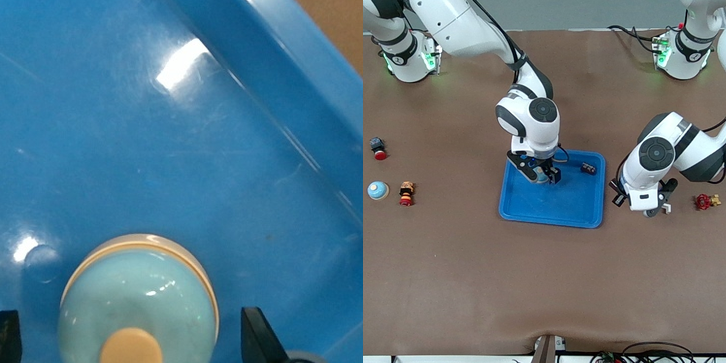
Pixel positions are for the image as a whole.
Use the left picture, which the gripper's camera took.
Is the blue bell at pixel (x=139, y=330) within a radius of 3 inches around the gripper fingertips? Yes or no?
Yes

